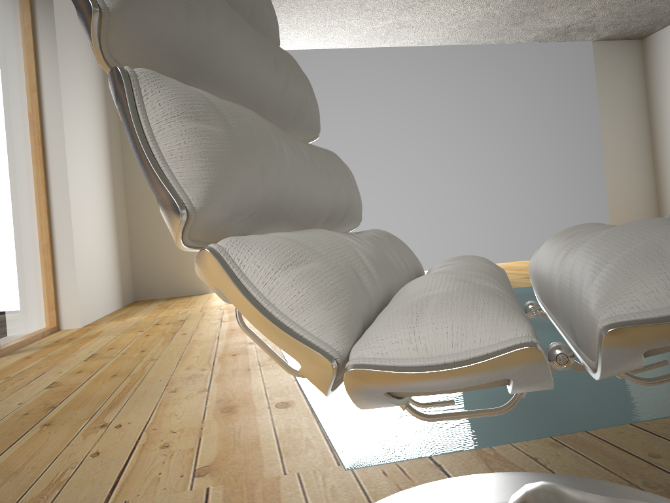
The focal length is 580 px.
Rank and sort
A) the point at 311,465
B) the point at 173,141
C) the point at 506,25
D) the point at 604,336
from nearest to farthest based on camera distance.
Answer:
1. the point at 604,336
2. the point at 173,141
3. the point at 311,465
4. the point at 506,25

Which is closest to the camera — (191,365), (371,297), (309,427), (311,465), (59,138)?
(371,297)

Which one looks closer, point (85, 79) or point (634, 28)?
point (85, 79)

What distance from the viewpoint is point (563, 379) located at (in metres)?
1.41

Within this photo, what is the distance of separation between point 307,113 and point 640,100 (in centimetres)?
712

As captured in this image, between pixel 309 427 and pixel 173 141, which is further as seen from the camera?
pixel 309 427

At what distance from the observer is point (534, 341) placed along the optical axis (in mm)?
340

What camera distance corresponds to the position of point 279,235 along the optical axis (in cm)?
44

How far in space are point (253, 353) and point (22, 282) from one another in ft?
5.57

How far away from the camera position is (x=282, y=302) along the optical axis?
0.38 meters

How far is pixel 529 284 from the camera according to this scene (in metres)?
3.79

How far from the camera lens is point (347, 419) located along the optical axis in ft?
4.10

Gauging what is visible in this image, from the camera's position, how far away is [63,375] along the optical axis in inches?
81.7

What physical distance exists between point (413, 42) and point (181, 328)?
4.32m

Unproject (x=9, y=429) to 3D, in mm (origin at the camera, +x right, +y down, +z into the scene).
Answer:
(-799, 479, 1423)

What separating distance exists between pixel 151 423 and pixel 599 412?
98 centimetres

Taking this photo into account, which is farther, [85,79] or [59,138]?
[85,79]

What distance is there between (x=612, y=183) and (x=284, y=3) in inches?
169

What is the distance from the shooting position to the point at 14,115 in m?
3.24

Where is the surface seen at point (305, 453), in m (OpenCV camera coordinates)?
(-0.05, 0.40, 1.07)

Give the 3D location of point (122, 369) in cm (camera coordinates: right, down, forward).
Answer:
(-76, 49, 208)

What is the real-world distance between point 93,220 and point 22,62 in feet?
4.07

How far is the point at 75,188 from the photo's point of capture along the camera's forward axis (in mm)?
3830
